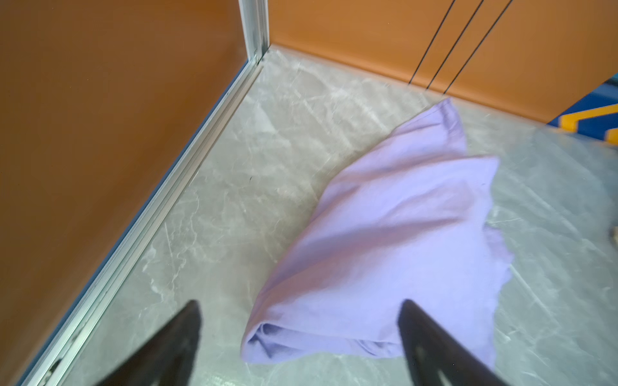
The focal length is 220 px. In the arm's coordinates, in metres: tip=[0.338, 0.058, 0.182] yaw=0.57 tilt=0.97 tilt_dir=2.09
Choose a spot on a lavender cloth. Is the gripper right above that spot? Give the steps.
Lavender cloth: pixel (397, 239)
Going straight down, the gripper lands at: (292, 315)
Error right in the picture ≈ 0.113 m
Error up in the picture ≈ 0.067 m
Picture right, in the arm's axes = (cos(yaw), sin(yaw)) = (cos(0.57), sin(0.57)) = (0.842, 0.540)
Picture up, in the arm's axes = (-sin(yaw), cos(yaw)) = (-0.540, 0.842)
Move = error right · picture right + error up · picture up = 0.113 · (0.842, 0.540) + 0.067 · (-0.540, 0.842) = (0.059, 0.117) m
Target = tip + move = (0.338, 0.058) + (0.059, 0.117) = (0.397, 0.175) m
Length of the move = √(0.059² + 0.117²) = 0.131 m
Lined up (within 0.02 m)? 0.131 ≥ 0.02, so no
